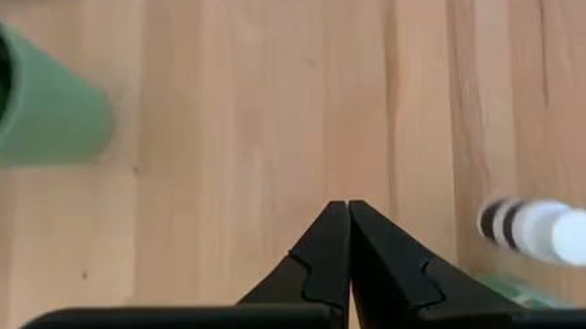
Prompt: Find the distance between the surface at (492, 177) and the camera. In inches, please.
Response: 12.4

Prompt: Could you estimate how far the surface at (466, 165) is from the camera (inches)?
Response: 12.4

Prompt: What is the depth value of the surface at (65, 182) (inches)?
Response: 13.0

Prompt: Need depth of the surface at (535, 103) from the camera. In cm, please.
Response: 31.7

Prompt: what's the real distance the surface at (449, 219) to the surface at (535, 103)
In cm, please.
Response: 11.1

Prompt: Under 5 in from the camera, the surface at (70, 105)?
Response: nope

